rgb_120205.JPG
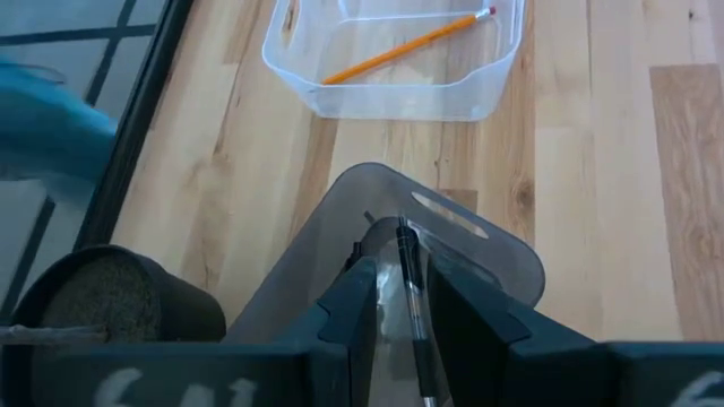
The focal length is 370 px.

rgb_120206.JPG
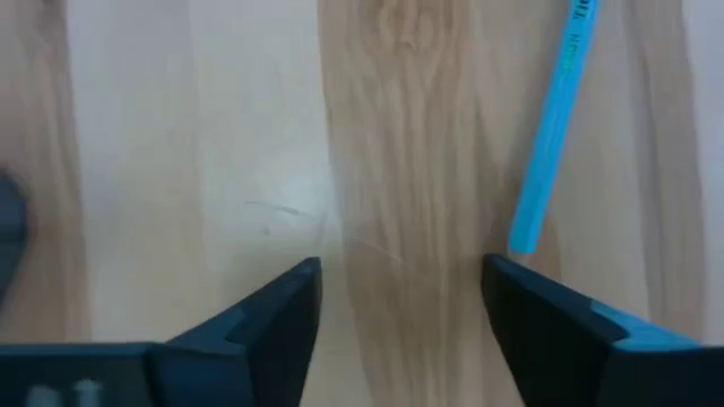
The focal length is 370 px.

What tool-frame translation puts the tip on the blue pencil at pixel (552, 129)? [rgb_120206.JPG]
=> Right by 4.4cm; up by 4.1cm; forward by 1.0cm.
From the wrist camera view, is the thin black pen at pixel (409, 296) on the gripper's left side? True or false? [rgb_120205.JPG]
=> False.
